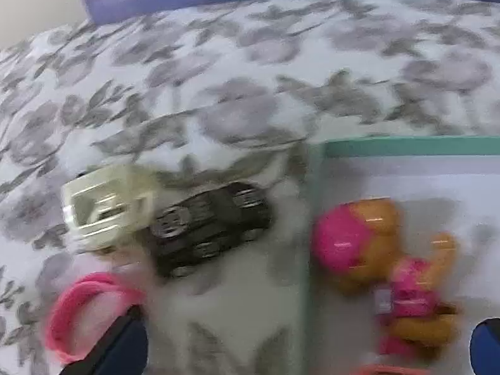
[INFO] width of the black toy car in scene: 3 centimetres.
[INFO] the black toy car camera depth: 19 centimetres.
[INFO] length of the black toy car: 7 centimetres.
